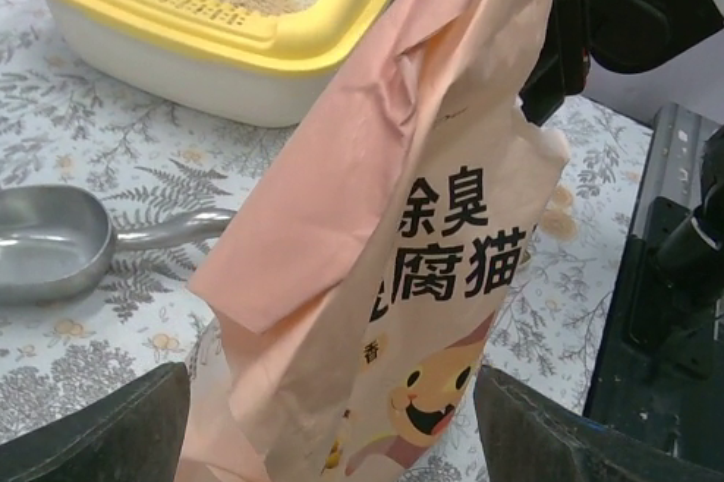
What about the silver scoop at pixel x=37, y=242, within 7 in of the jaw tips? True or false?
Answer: False.
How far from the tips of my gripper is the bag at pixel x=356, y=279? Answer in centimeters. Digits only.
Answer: 3.6
